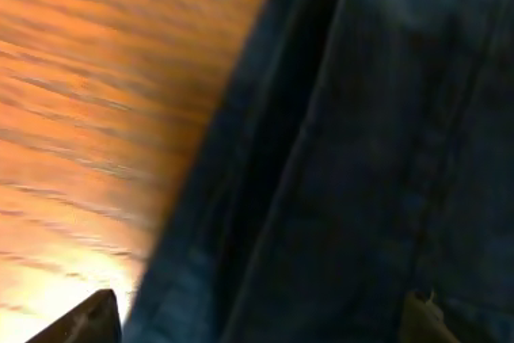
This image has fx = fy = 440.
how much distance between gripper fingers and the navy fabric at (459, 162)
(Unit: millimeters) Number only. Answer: 94
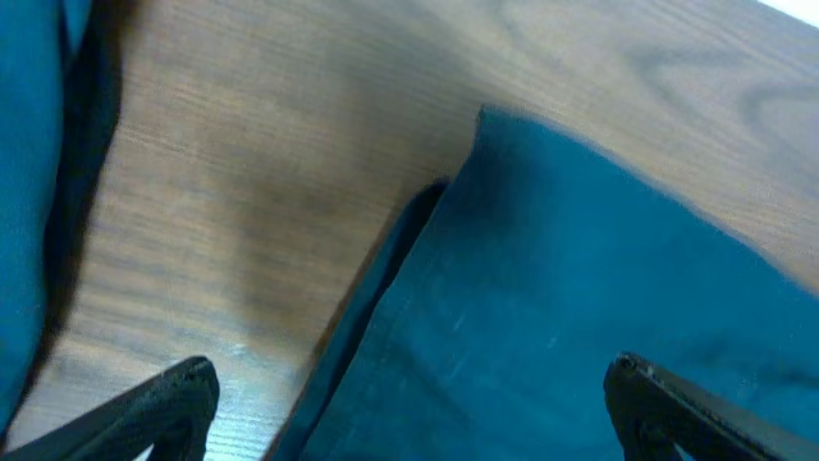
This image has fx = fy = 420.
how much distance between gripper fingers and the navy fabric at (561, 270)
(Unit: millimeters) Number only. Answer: 156
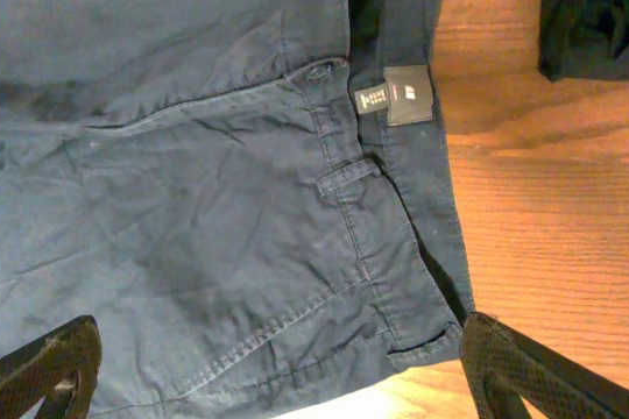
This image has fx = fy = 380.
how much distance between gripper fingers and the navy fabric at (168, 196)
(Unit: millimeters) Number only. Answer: 224
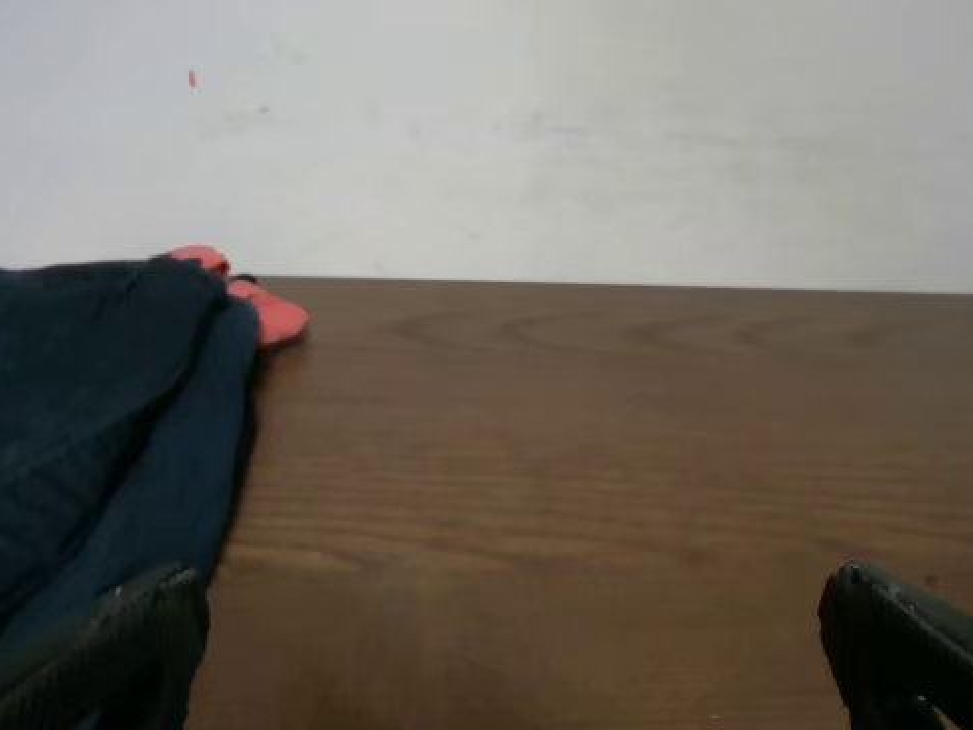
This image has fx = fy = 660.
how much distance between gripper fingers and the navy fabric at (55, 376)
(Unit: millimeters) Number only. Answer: 376
